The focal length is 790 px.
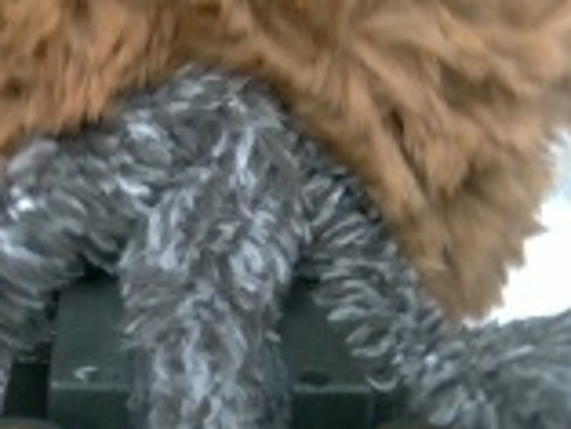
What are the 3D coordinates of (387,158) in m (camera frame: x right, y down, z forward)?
(0.012, -0.007, 0.102)

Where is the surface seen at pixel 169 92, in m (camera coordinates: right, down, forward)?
(-0.014, -0.014, 0.094)

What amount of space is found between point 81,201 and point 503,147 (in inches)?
2.06

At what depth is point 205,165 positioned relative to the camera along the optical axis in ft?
0.301

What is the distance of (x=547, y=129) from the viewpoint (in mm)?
108

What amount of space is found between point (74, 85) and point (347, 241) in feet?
0.122

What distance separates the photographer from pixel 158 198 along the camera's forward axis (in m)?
0.090

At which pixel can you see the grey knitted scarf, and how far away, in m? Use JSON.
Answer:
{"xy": [198, 245], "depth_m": 0.087}

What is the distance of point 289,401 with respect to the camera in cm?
7.8

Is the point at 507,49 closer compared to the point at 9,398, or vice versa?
the point at 9,398

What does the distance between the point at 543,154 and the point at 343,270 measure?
1.22 inches

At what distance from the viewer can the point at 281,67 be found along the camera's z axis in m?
0.097

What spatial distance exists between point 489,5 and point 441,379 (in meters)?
0.045

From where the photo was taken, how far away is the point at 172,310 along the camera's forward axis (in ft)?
0.269

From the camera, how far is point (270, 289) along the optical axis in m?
0.088

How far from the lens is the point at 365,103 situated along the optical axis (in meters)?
0.100

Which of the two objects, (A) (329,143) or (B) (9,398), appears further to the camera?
(A) (329,143)
